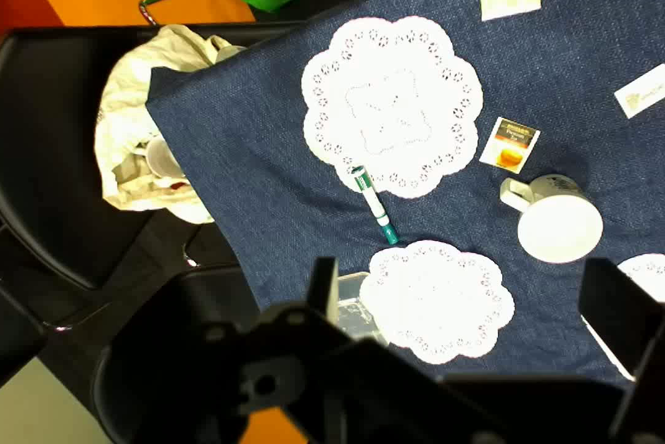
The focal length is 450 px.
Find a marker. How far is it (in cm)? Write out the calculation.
Location: (359, 174)
Endpoints: (356, 167), (396, 242)
Size in pixels = √((396 − 356)² + (242 − 167)²) = 85 px
Real size ≈ 13.6 cm
Depth = focal length × real size ÷ size in pixels = 450 × 13.6 ÷ 85 = 72.0 cm
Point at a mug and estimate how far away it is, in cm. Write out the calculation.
Location: (559, 226)
Endpoints: (537, 178), (574, 260)
Size in pixels = √((574 − 537)² + (260 − 178)²) = 90 px
Real size ≈ 11.4 cm
Depth = focal length × real size ÷ size in pixels = 450 × 11.4 ÷ 90 = 57.0 cm
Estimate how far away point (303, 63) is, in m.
0.601
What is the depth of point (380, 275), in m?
0.750
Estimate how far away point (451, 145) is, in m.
0.615
